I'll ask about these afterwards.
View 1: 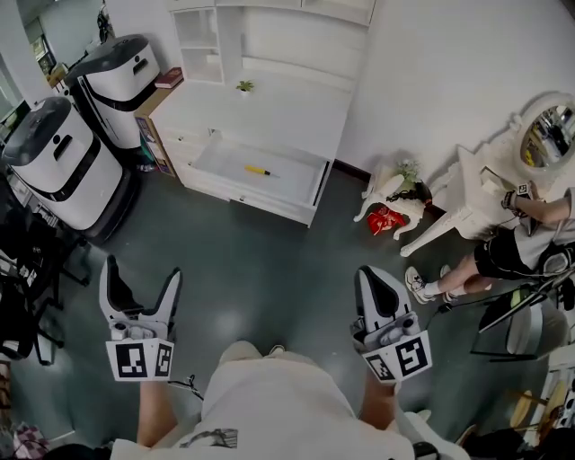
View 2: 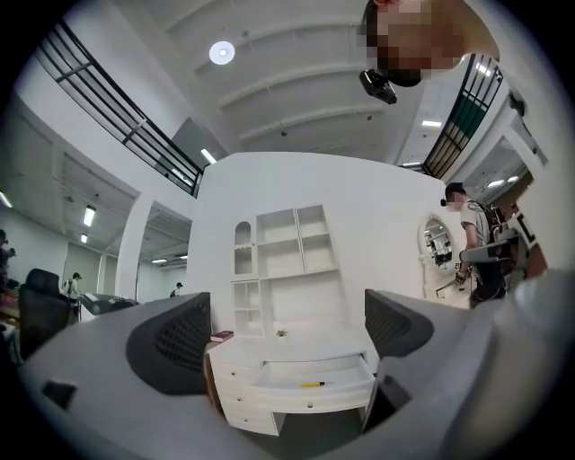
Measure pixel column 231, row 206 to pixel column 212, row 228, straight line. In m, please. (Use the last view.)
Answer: 0.44
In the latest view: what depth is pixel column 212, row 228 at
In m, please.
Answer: 1.87
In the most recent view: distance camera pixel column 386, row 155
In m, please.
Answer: 5.50
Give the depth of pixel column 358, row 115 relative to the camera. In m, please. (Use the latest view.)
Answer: 3.85
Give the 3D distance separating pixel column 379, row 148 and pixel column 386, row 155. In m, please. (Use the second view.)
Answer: 0.74
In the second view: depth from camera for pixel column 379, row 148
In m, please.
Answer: 5.17
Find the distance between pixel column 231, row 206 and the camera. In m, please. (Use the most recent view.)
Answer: 1.92
